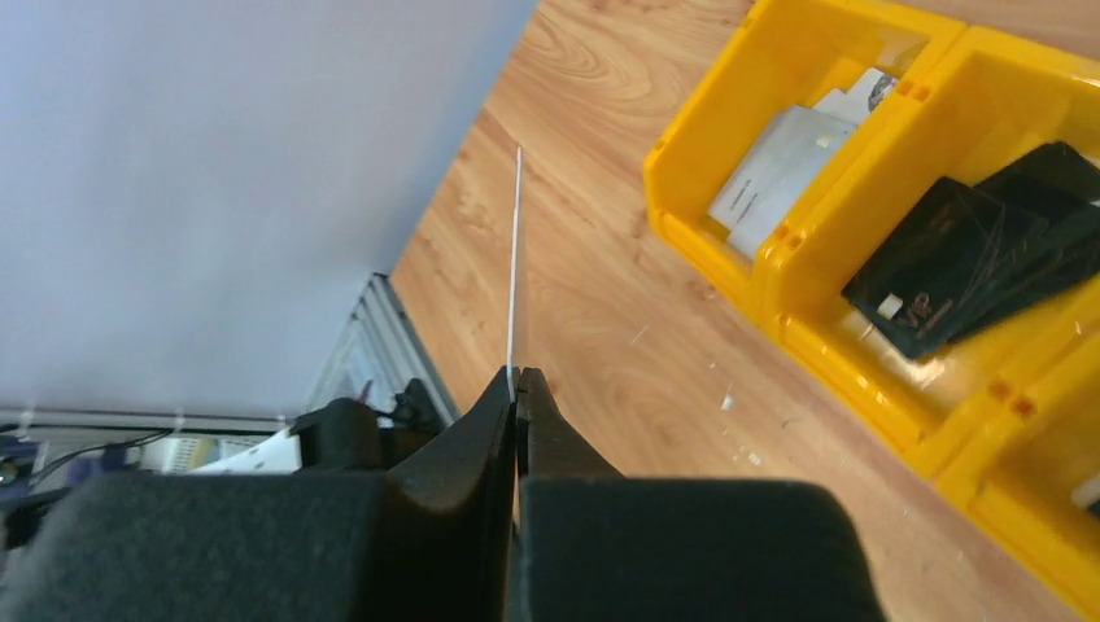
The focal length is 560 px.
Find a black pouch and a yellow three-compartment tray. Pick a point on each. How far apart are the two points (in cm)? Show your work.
Black pouch: pixel (965, 266), depth ~ 29.4 cm
Yellow three-compartment tray: pixel (830, 351), depth ~ 30.4 cm
Offset across the image ~ 8.2 cm
Depth offset = 30.4 - 29.4 = 1.0 cm
Total distance = sqrt(offset across the image**2 + depth offset**2) = sqrt(8.2**2 + 1.0**2) = 8.3 cm
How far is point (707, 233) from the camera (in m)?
0.418
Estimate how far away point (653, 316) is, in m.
0.447
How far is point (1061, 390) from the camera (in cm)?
21.0
